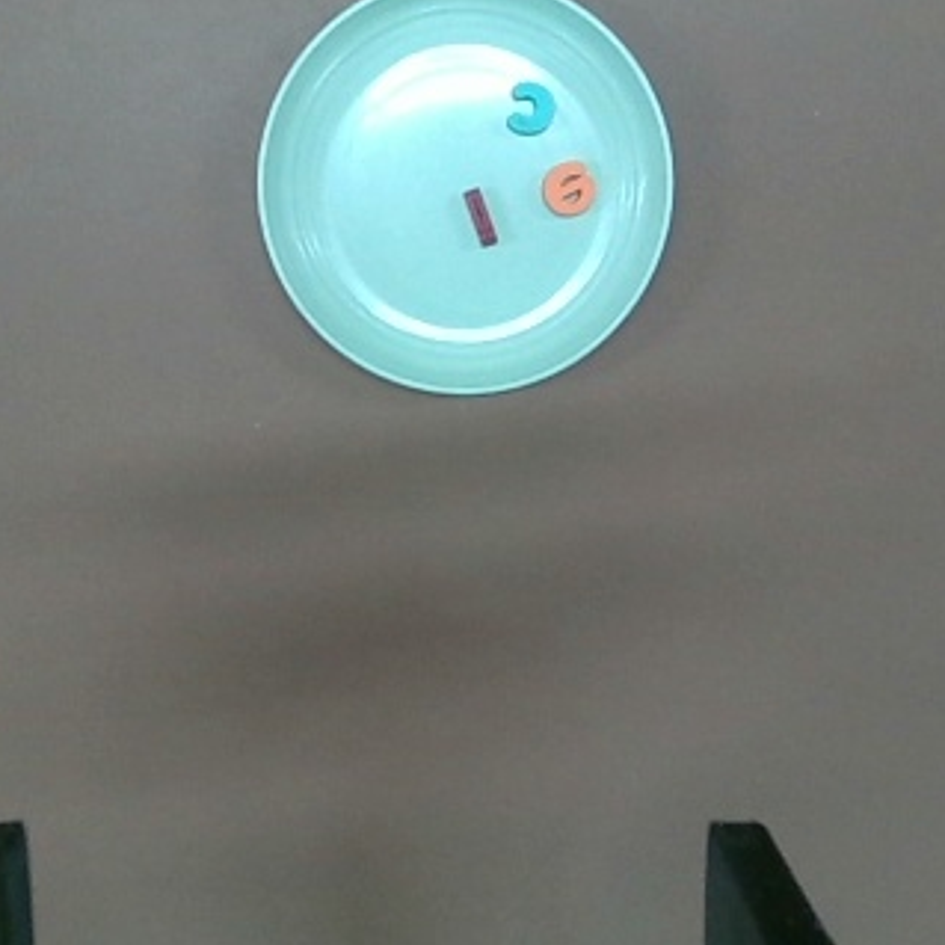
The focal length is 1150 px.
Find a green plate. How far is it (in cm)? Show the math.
Location: (419, 244)
Edge pixels: (259, 183), (670, 183)
Apparent span = 670 - 259 = 411 px
True span ≈ 19.7 cm
Depth = focal length · true span / apparent span = 1150 · 19.7 / 411 = 55.1 cm
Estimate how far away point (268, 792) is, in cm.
63.3
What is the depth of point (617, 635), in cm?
62.3
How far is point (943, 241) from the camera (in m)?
0.586
